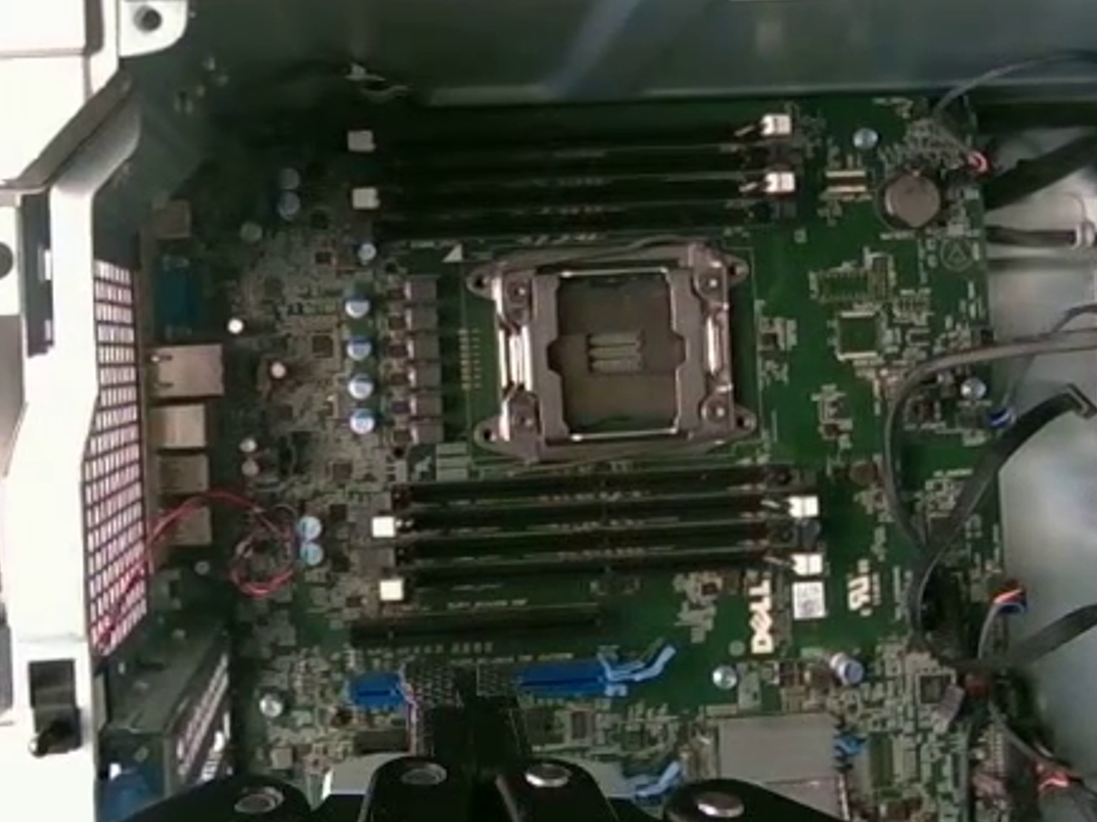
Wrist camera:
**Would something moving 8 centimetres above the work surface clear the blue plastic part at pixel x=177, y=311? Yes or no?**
Yes.

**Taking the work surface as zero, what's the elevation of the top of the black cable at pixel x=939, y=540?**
3.5 centimetres.

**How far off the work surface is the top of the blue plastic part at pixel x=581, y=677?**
2.2 centimetres.

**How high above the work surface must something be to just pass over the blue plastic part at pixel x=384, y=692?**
2.1 centimetres.

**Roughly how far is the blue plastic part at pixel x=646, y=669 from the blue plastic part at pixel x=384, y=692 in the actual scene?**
9.2 centimetres.

